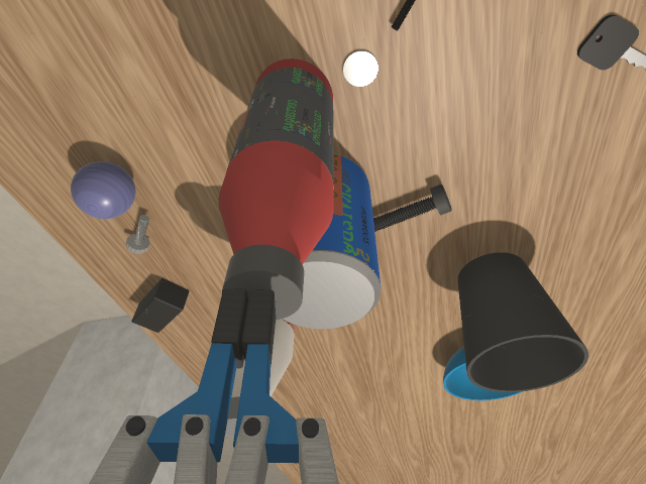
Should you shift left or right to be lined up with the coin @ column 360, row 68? Right
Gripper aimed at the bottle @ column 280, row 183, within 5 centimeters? Yes
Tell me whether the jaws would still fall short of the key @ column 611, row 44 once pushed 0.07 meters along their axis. Yes
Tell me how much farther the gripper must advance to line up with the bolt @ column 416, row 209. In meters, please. 0.157 meters
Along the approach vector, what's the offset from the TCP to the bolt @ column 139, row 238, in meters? 0.164 meters
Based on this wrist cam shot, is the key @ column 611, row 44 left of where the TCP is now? No
